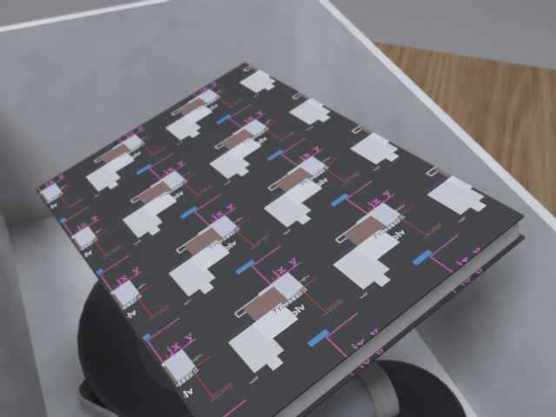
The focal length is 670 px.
<question>how far away is the book at (271, 242) from the camera in this shot
(A) 309mm
(B) 674mm
(C) 457mm
(D) 994mm</question>
<answer>A</answer>
<question>Given pixel (61, 199) and pixel (164, 351), return the one closer to the camera.
(A) pixel (164, 351)
(B) pixel (61, 199)</question>
<answer>A</answer>
<question>Guess how far pixel (453, 155) is from the lens.
(A) 224mm
(B) 370mm</question>
<answer>B</answer>
<question>Tell me the depth offset from pixel (228, 263) to pixel (503, 162).
(A) 1224mm
(B) 306mm
(C) 612mm</question>
<answer>B</answer>
